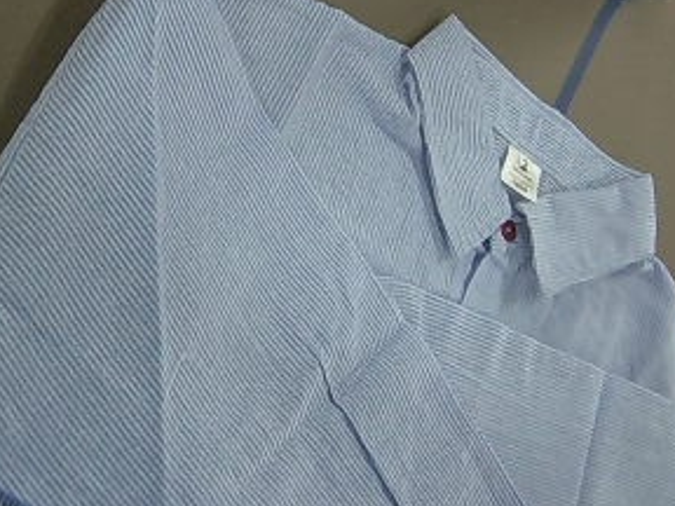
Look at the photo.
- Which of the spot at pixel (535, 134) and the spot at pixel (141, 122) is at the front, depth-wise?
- the spot at pixel (141, 122)
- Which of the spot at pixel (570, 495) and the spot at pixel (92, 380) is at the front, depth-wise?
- the spot at pixel (92, 380)
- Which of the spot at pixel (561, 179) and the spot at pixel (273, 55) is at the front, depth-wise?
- the spot at pixel (273, 55)
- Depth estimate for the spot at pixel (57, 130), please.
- 443 mm
